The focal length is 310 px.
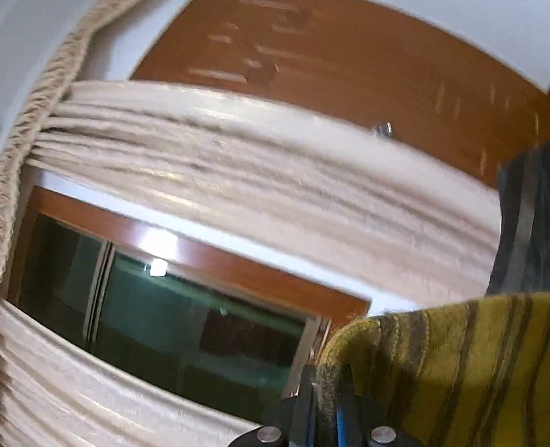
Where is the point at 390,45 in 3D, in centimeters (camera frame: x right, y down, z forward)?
(49.7, -89.3, 126.8)

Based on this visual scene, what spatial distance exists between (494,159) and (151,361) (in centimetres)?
183.1

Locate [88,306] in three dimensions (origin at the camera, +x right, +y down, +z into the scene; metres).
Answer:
(-1.024, 0.376, 1.426)

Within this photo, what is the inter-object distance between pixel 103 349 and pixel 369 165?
58.96 inches

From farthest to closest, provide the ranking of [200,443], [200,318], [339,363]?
[200,318] > [200,443] > [339,363]

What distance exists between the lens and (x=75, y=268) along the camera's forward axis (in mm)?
1469

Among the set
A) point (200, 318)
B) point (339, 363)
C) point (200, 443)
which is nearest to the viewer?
point (339, 363)

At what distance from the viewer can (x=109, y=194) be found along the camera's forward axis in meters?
1.194

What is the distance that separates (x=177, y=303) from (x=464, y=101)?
1.606m

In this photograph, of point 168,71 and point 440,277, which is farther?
point 168,71

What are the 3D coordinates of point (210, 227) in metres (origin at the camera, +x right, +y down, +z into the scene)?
(-0.229, 0.010, 1.103)

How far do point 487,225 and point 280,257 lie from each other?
763 mm

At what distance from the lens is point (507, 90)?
3.895 feet

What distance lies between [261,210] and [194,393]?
2.869 feet

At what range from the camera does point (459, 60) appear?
4.039ft

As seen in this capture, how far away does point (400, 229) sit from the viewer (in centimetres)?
97.4

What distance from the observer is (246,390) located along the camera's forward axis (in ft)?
3.968

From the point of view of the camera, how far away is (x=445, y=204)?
37.89 inches

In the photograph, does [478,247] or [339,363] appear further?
[478,247]

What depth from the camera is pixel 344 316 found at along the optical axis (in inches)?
40.41

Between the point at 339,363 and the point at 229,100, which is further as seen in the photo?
the point at 229,100

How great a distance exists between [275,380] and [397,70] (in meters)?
1.485

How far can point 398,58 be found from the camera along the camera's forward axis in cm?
125.3
